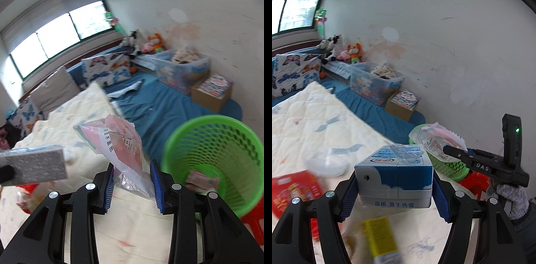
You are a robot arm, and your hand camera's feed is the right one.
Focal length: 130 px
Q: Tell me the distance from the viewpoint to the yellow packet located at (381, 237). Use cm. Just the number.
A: 12.8
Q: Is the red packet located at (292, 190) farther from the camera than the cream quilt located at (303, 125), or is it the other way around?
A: cream quilt
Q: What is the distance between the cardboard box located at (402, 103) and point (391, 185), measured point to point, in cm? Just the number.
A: 92.3
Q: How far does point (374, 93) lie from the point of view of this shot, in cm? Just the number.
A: 93.4
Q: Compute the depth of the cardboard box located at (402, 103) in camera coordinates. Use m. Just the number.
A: 0.974
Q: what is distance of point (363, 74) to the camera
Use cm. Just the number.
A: 87.8
